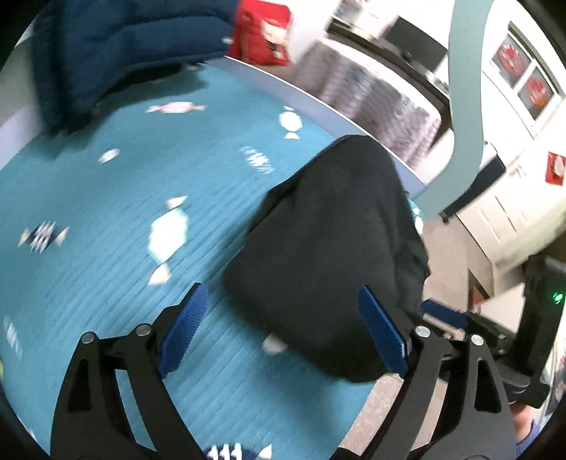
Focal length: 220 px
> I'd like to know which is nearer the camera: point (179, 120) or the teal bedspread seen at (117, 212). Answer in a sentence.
When point (179, 120) and the teal bedspread seen at (117, 212) are compared by distance to the camera, the closer is the teal bedspread seen at (117, 212).
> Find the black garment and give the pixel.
(328, 255)
